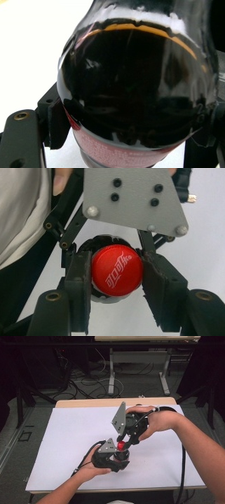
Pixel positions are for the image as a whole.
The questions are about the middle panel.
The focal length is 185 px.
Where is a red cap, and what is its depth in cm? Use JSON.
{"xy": [116, 269], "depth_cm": 9.7}
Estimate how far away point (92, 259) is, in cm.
10.2
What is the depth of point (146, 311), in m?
0.321
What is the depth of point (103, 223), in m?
0.329
